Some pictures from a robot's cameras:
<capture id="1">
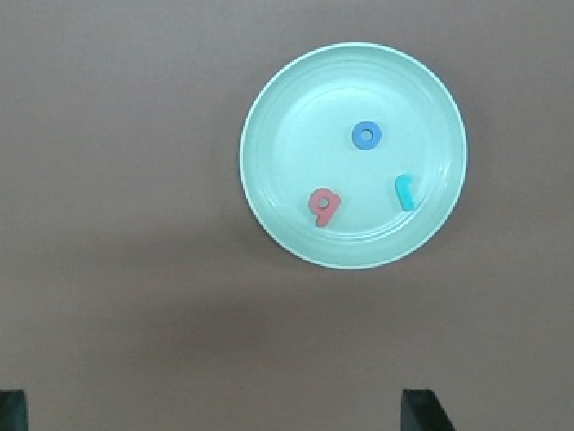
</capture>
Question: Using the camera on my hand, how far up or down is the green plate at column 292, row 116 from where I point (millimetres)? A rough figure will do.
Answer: Up by 69 millimeters.

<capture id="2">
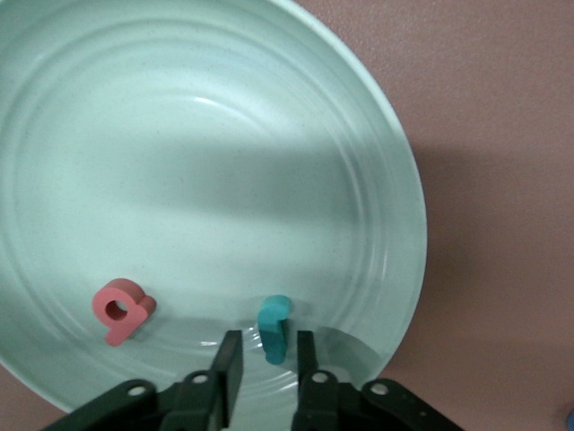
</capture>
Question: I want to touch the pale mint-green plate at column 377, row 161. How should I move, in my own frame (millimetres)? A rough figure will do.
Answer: Right by 41 millimeters, then up by 86 millimeters, then back by 34 millimeters.

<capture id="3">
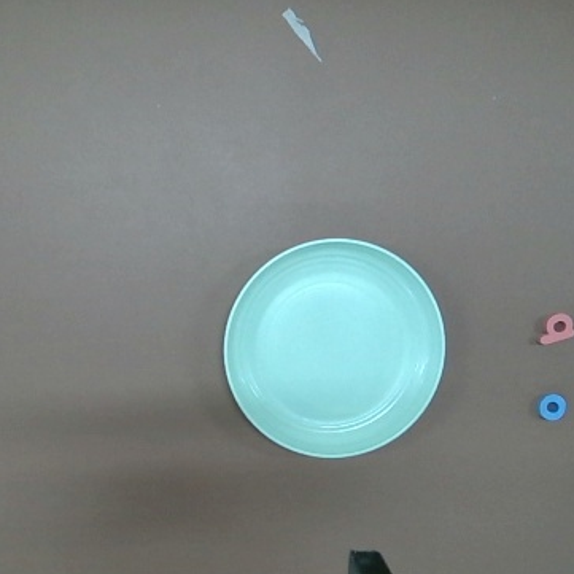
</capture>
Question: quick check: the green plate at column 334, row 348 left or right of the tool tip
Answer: Right.

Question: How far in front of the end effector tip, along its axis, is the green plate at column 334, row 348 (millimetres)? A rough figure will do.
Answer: ~408 millimeters.

